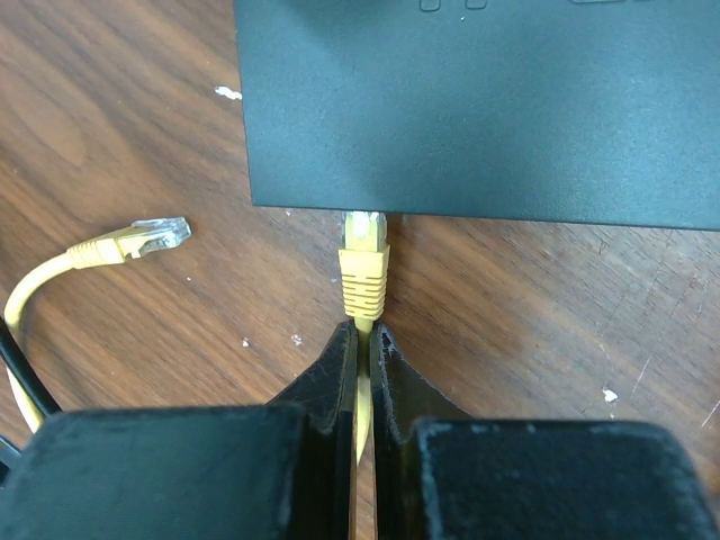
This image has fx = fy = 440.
depth of the surface at <581, 66> = 3.4 inches.
camera range to the surface at <345, 344> = 4.8 inches.
nearer item, the surface at <449, 149> vs the surface at <88, 34> = The surface at <449, 149>.
nearest to cam (the surface at <190, 516>|the surface at <381, 405>) = The surface at <190, 516>.
the surface at <615, 285> camera distance = 5.0 inches.
